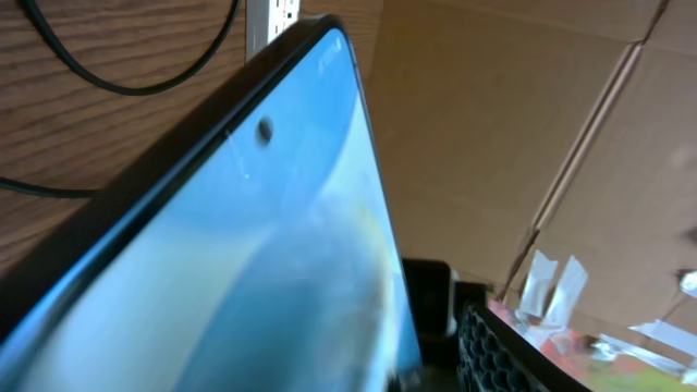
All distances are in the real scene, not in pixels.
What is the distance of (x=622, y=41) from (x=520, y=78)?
0.515 ft

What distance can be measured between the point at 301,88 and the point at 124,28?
0.722 ft

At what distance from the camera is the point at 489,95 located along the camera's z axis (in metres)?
0.678

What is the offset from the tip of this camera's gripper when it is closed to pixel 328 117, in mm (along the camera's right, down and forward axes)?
(-3, -50, -24)

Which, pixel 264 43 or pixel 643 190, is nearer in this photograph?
pixel 264 43

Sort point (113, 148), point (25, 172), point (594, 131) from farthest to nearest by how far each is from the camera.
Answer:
point (594, 131), point (113, 148), point (25, 172)

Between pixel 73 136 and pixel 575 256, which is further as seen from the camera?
pixel 575 256

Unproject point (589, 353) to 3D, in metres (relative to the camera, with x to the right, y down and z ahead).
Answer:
(0.582, 0.381, 0.850)

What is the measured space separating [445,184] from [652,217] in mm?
391

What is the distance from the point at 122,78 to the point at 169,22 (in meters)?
0.054

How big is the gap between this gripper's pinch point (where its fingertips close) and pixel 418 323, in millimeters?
118

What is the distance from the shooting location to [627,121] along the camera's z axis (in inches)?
24.35

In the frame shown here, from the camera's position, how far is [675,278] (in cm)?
70.7

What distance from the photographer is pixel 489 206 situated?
2.537 feet

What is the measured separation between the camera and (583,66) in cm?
60.7

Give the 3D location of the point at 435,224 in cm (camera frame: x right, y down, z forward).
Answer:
(20.2, 6.7, 83.8)

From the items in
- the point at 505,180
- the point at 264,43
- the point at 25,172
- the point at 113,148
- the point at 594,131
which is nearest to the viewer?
the point at 25,172

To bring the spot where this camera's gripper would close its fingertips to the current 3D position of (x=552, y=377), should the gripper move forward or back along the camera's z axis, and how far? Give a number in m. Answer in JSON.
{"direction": "back", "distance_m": 0.034}

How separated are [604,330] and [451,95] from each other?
65.0cm

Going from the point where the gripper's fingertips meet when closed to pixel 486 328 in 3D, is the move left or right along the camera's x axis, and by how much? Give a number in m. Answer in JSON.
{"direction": "right", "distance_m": 0.033}

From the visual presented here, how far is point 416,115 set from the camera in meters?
0.745

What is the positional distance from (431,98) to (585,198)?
0.365 metres

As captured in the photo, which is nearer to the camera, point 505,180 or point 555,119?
point 555,119

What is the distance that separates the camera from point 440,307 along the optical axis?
200 millimetres

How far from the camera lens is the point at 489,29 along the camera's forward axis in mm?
633

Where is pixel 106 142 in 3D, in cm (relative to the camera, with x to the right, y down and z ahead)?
(-15.9, -3.6, 23.0)

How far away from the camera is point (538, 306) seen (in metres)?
0.838
